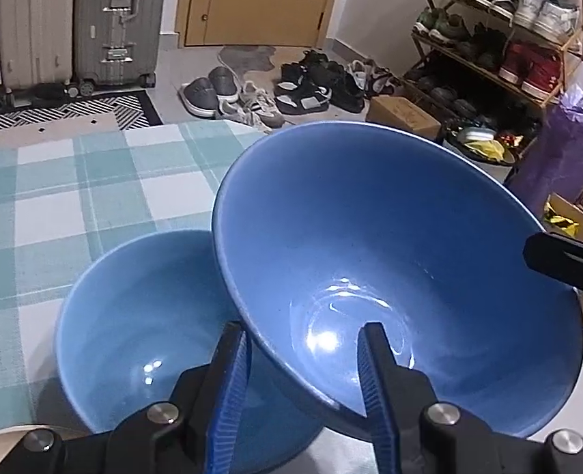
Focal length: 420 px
The camera sees the point at x=220, y=29 at a depth of 82.9 inches.
The depth of the point at x=92, y=462 is 2.6 inches.
Of the point at x=38, y=125 and the point at x=39, y=277, nearest the camera position is the point at x=39, y=277.
The distance between the lens and the point at x=540, y=349 is 6.3 inches.
The camera is separated from the point at x=52, y=324 by 12.0 inches.
